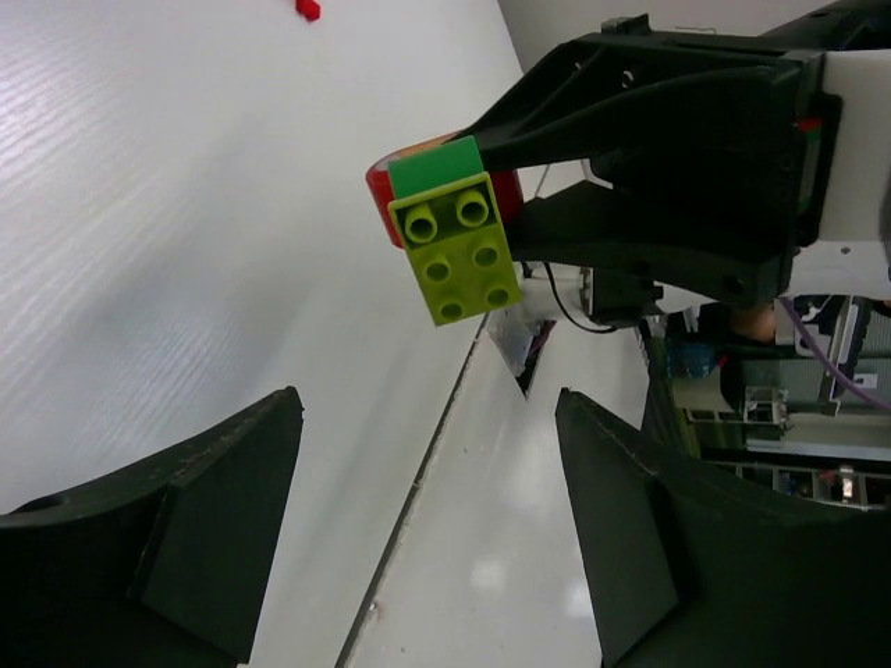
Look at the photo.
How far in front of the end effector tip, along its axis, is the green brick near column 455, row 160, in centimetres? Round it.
8 centimetres
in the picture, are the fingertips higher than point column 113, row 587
yes
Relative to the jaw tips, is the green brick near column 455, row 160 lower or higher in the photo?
higher
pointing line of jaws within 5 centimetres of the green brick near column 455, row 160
yes
